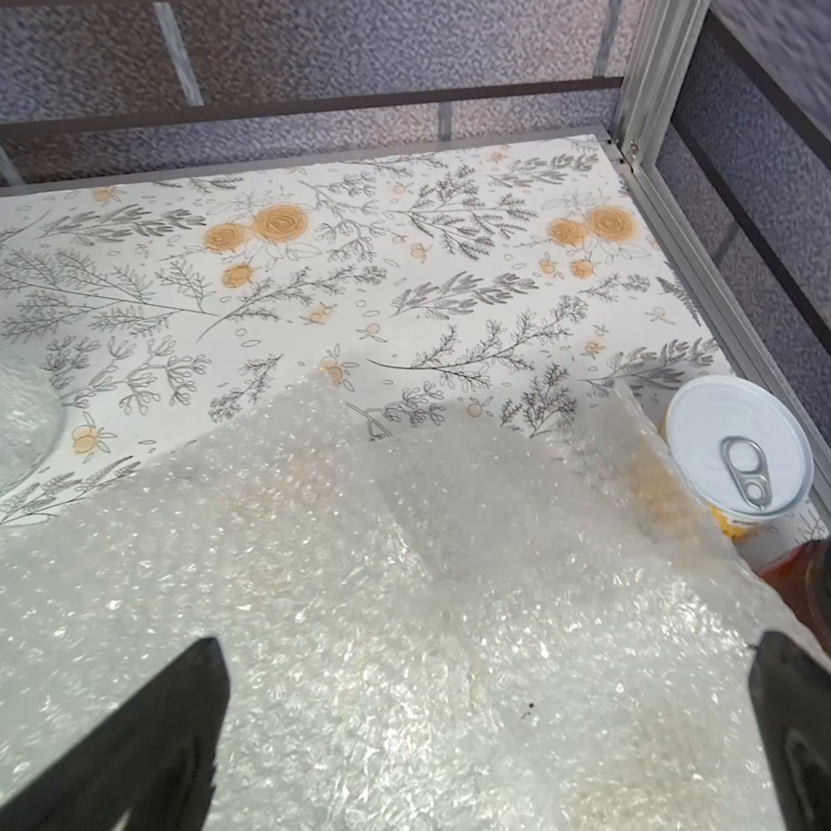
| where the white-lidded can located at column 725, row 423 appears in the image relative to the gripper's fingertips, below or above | above |
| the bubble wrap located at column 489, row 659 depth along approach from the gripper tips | 10.8cm |
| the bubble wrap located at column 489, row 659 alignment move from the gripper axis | 0.1cm right, 14.8cm down |
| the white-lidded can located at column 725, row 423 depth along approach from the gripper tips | 17.1cm |
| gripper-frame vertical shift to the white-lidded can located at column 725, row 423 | 6.0cm down |
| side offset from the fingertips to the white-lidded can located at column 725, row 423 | 12.3cm right |
